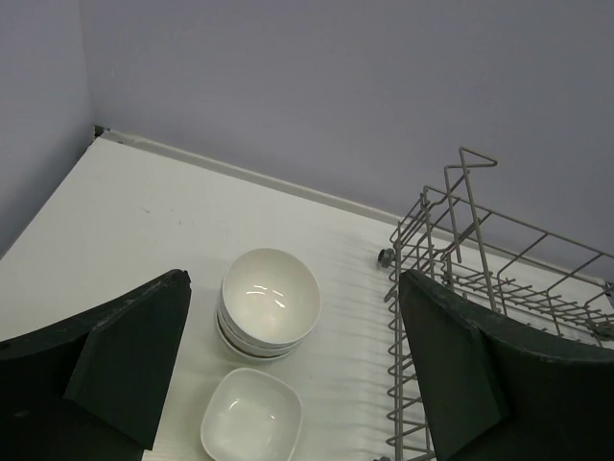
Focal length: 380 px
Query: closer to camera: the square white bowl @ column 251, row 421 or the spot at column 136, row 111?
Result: the square white bowl @ column 251, row 421
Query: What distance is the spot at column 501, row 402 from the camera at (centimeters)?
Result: around 7.2 cm
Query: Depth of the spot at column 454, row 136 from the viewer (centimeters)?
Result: around 63.0 cm
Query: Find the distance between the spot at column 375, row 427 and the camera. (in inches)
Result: around 18.6 in
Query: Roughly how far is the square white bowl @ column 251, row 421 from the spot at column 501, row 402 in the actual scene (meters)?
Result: around 0.405 m
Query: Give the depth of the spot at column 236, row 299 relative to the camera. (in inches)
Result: around 17.4 in
